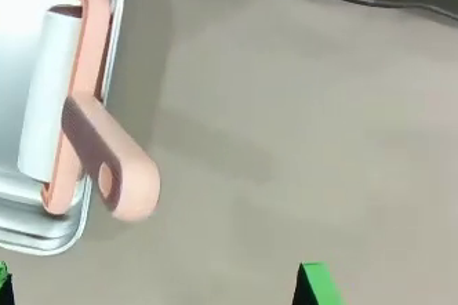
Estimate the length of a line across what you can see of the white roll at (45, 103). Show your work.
Actual span ≈ 10.0 cm
Endpoints: (31, 177), (63, 14)
Span in pixels = sqrt((63 - 31)^2 + (177 - 14)^2) = 166 px
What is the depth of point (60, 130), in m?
0.282
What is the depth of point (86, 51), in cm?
26.4
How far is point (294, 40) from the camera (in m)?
0.312
